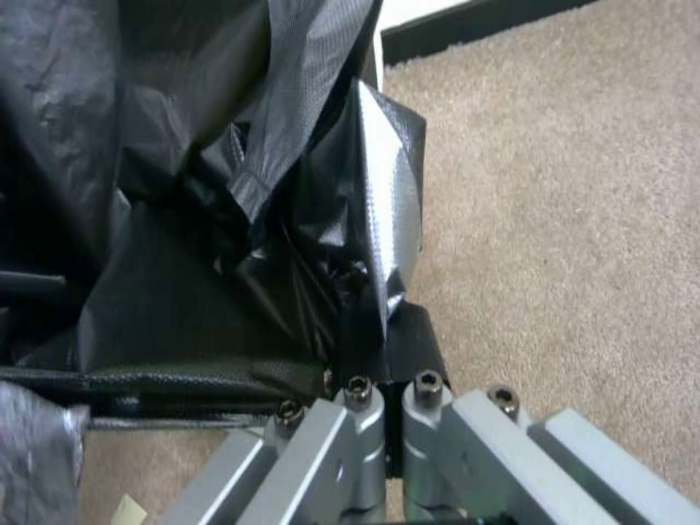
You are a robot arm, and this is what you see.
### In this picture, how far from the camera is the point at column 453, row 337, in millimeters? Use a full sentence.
From the viewpoint of this photo, the point at column 453, row 337 is 404 mm away.

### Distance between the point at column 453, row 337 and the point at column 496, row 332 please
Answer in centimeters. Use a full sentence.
From the point at column 453, row 337 to the point at column 496, row 332 it is 4.9 cm.

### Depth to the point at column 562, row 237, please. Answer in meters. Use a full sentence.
Measured from the camera, the point at column 562, row 237 is 0.425 m away.

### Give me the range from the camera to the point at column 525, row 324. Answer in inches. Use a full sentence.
Relative to the camera, the point at column 525, row 324 sits at a depth of 15.7 in.

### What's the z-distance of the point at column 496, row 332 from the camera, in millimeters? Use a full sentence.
The point at column 496, row 332 has a depth from the camera of 401 mm.

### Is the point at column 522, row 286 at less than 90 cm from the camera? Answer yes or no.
yes

